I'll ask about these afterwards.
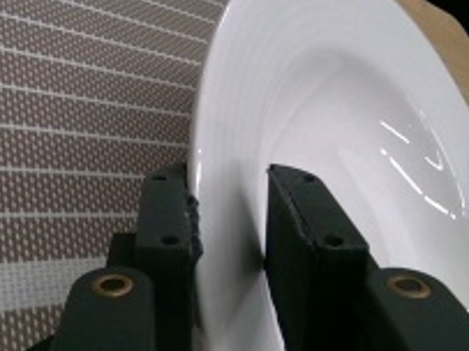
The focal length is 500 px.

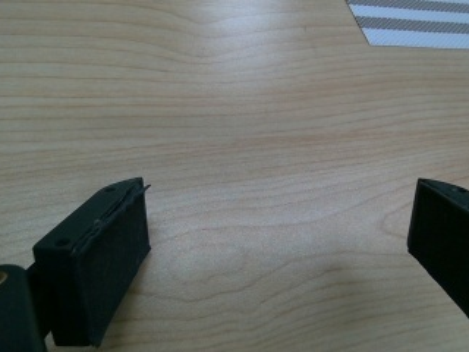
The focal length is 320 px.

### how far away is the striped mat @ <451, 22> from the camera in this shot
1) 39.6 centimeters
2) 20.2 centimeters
2)

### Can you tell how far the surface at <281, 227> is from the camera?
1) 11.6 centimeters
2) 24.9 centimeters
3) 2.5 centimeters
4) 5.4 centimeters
1)

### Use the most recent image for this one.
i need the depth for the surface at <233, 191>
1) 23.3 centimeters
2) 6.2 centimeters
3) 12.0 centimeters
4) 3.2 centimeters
3)

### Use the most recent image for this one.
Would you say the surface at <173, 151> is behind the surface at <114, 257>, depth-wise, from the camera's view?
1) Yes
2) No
1)

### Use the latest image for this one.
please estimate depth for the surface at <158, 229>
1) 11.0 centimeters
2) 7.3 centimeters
1)

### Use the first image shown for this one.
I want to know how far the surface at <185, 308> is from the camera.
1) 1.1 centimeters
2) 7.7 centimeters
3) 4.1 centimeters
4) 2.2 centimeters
2)

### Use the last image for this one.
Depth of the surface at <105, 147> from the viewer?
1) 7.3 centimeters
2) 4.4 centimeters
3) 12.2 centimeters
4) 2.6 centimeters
3)

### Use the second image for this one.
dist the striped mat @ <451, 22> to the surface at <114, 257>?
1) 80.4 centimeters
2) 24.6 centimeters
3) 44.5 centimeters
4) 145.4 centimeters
2)

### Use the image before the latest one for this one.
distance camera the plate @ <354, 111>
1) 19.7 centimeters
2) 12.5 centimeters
1)

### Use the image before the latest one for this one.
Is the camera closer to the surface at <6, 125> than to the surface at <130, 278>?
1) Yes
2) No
2)

